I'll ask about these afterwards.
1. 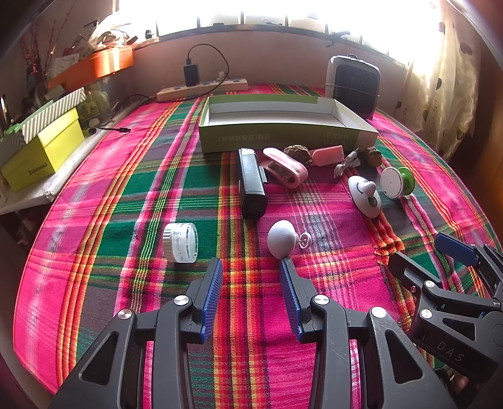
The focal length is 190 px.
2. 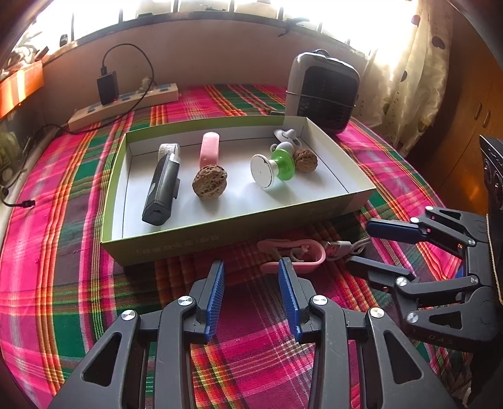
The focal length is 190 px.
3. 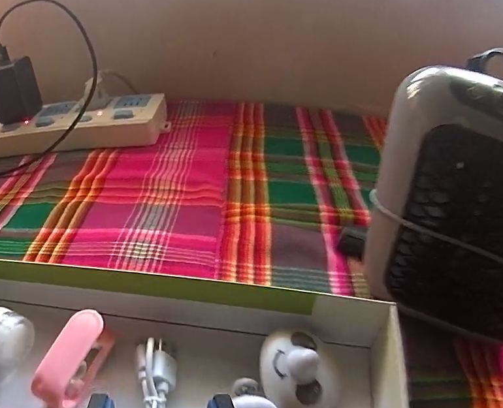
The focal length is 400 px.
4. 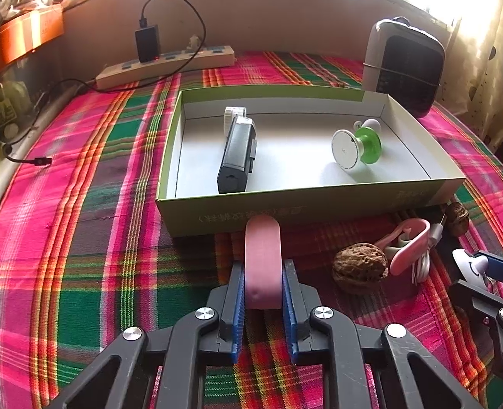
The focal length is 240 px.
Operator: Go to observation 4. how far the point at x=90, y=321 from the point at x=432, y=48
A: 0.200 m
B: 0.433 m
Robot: B
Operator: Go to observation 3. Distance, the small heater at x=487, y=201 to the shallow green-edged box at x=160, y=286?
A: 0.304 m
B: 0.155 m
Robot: B
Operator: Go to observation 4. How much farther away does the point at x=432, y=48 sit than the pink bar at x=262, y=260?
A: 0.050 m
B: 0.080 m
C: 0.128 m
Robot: B
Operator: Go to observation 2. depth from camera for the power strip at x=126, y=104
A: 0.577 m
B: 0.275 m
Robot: B
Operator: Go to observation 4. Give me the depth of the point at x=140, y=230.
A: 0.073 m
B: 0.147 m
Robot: B
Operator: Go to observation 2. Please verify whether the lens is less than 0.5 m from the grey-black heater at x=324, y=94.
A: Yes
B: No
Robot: A
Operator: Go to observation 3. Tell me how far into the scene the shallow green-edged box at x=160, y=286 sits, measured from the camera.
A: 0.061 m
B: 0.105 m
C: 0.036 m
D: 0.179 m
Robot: D
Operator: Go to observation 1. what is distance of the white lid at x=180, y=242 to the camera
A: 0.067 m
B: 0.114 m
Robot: B
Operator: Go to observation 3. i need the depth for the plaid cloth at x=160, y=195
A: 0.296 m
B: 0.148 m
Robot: A
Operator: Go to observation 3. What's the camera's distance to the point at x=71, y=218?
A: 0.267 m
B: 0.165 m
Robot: A
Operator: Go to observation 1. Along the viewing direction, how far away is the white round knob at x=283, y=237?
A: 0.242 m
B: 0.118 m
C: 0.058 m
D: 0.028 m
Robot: B
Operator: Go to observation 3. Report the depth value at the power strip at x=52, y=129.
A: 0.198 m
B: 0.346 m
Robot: B
